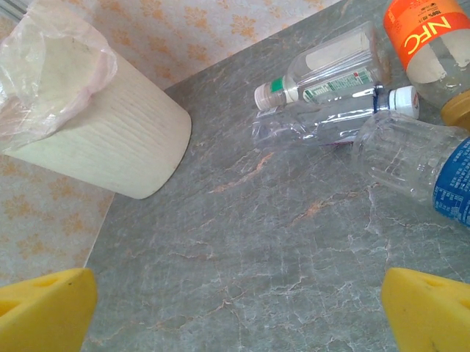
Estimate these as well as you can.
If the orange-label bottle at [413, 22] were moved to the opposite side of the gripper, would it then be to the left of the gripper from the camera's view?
Yes
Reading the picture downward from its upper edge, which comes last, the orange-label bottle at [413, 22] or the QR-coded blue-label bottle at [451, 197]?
The QR-coded blue-label bottle
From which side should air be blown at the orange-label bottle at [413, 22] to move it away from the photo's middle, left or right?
Left
